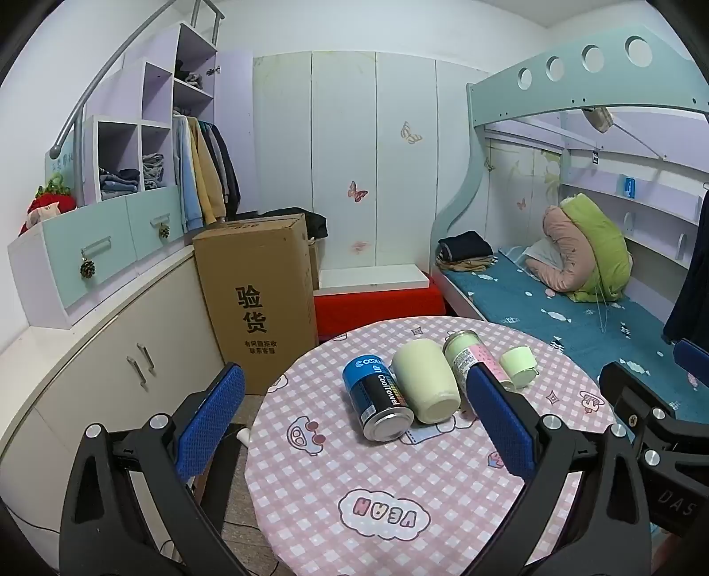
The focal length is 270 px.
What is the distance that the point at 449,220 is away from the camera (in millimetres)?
1714

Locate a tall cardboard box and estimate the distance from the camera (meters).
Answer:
(257, 292), 1.063 meters

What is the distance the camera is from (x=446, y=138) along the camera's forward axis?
4.957 ft

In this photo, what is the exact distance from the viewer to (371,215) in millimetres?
1699

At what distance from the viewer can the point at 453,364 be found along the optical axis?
384 millimetres

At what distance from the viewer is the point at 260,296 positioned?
3.511ft

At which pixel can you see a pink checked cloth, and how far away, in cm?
(354,478), 26.3 cm

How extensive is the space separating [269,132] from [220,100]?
40.0 cm

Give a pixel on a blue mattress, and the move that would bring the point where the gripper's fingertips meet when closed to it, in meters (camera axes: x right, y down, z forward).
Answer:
(575, 320), offset (1.068, 0.118, 0.868)

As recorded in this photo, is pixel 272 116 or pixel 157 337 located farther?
pixel 272 116

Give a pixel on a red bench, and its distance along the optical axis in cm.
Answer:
(376,306), 149.3 cm

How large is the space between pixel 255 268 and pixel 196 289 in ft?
0.962

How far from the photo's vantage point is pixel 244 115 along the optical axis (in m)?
1.306

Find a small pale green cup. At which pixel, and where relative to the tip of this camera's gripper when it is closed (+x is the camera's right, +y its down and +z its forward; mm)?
(518, 365), offset (248, 81, 219)

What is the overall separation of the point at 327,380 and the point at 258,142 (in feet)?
5.106

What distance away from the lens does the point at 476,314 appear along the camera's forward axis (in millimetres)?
1212

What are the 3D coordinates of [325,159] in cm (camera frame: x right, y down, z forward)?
(-18.0, -78.2, 153.1)

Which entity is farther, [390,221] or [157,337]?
[390,221]

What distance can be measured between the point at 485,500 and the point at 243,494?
100.0 centimetres

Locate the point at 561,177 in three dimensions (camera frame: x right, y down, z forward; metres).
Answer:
(1.655, -0.887, 1.597)

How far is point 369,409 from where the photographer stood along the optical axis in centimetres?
29.9

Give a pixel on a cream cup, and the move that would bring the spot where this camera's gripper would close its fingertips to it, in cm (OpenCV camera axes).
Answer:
(427,381), offset (9.2, 8.2, 19.3)

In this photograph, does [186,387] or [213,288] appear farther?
[213,288]
